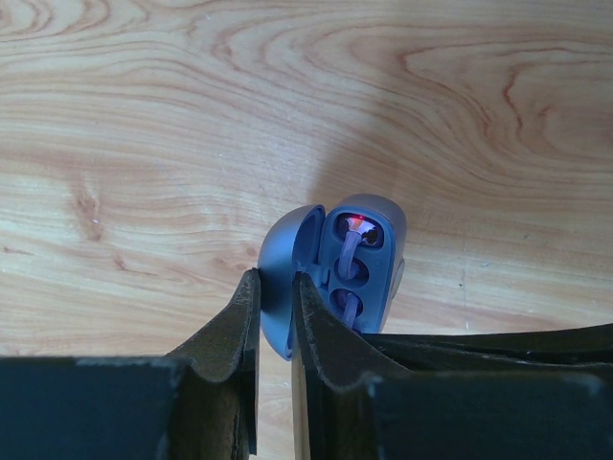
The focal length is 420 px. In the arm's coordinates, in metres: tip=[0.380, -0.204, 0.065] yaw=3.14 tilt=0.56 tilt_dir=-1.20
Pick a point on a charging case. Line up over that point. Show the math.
Charging case: at (378, 259)
Going straight down, the gripper lands at: (303, 232)
Offset right in the image ≈ 0.034 m
Offset up in the image ≈ 0.013 m (as if seen from straight overhead; perspective puts the point's pixel below the landing spot)
Image right, in the arm's axes = (cos(yaw), sin(yaw)) = (cos(3.14), sin(3.14)) = (-1.000, 0.002)
Image up, in the arm's axes = (-sin(yaw), cos(yaw)) = (-0.002, -1.000)
Move = offset right × image right + offset up × image up = 0.034 × (-1.000, 0.002) + 0.013 × (-0.002, -1.000) = (-0.034, -0.013) m
Target = tip + move = (0.380, -0.204) + (-0.034, -0.013) = (0.346, -0.217) m
Length of the move = √((-0.034)² + (-0.013)²) = 0.036 m
Lined up before moving (within 0.02 m)? 0.036 ≥ 0.02, so no
